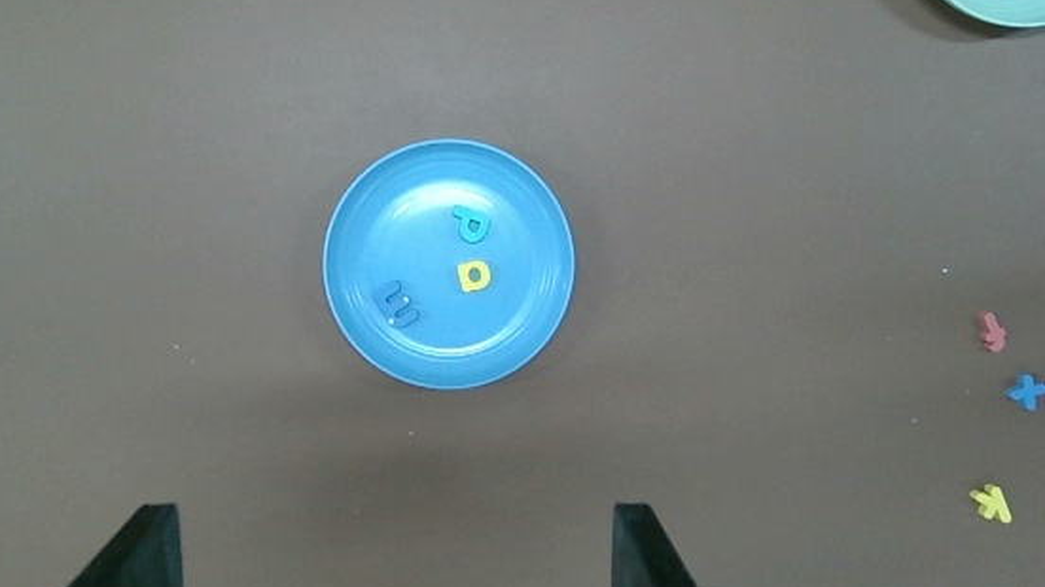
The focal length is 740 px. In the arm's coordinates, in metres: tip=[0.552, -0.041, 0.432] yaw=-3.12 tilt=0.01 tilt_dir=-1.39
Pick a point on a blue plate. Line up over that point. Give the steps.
Blue plate: pixel (449, 243)
Going straight down, the gripper lands at: (434, 279)
Error right in the image ≈ 0.013 m
Error up in the image ≈ 0.029 m
Image right, in the arm's axes = (cos(yaw), sin(yaw)) = (cos(-3.12), sin(-3.12)) = (-1.000, -0.022)
Image up, in the arm's axes = (-sin(yaw), cos(yaw)) = (0.022, -1.000)
Move = error right * image right + error up * image up = 0.013 * (-1.000, -0.022) + 0.029 * (0.022, -1.000) = (-0.012, -0.029) m
Goal = tip + move = (0.552, -0.041) + (-0.012, -0.029) = (0.540, -0.070) m
Length of the move = sqrt((-0.012)^2 + (-0.029)^2) = 0.031 m
Lined up to begin with (within 0.02 m)? 0.031 >= 0.02, so no
